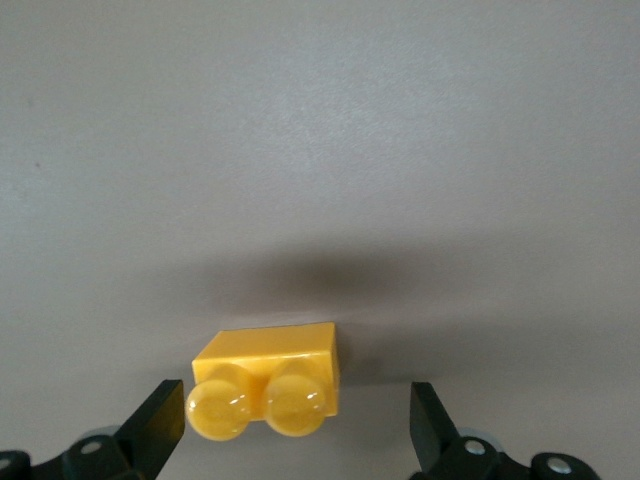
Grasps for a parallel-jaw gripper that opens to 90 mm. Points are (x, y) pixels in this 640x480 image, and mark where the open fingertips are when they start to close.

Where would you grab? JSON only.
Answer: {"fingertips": [[248, 438], [293, 304]]}

